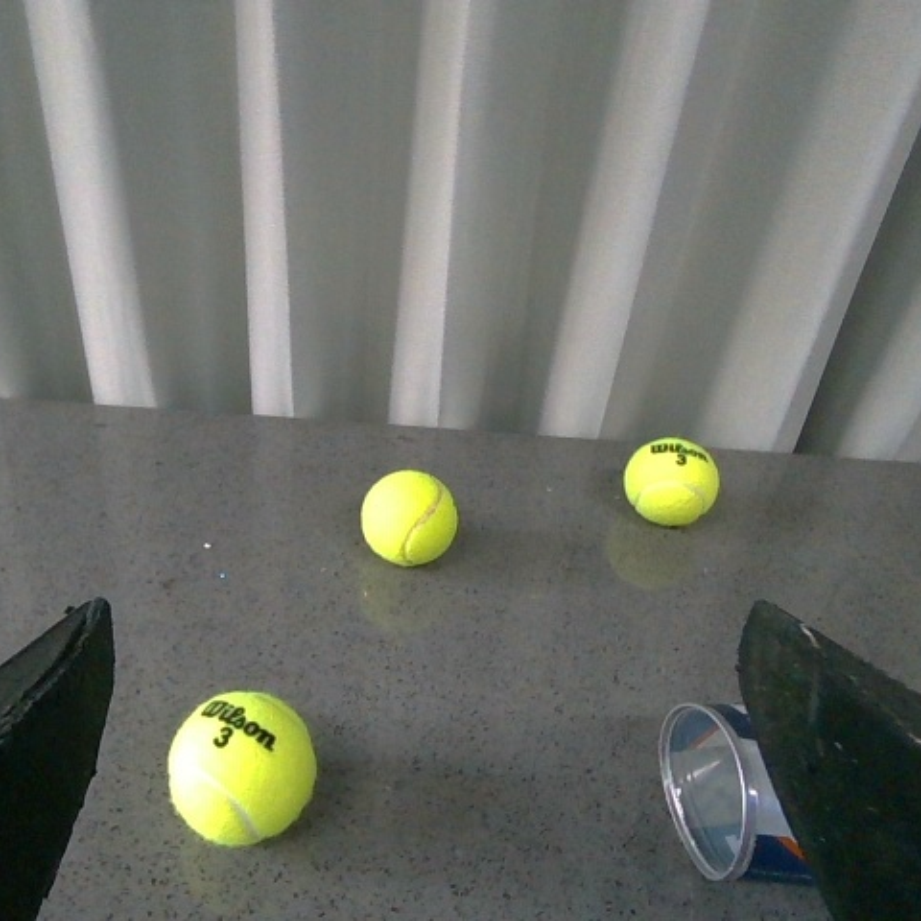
**Planning a pinch grasp on the tennis ball: how wide is it, in centimetres? Just the number.**
6.7

